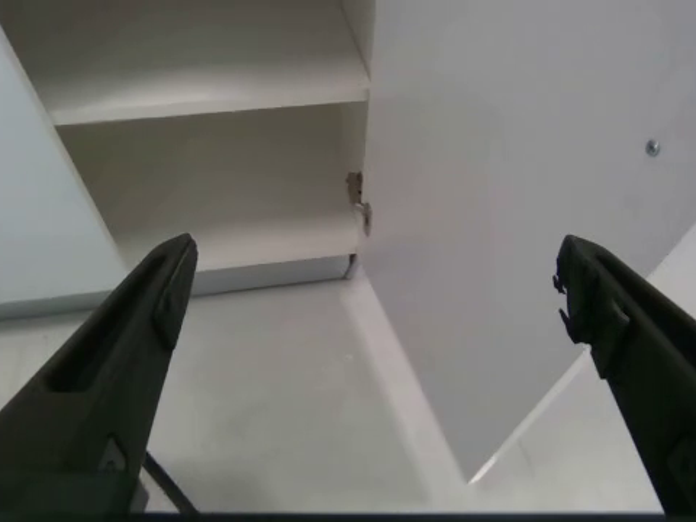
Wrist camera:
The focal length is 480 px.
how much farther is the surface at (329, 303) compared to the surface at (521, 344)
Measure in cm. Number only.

46.8

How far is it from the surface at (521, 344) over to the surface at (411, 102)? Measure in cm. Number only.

25.0

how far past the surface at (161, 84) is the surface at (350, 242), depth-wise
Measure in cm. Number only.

21.8

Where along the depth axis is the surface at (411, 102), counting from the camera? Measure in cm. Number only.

46.1

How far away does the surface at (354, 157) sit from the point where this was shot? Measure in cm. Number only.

71.8

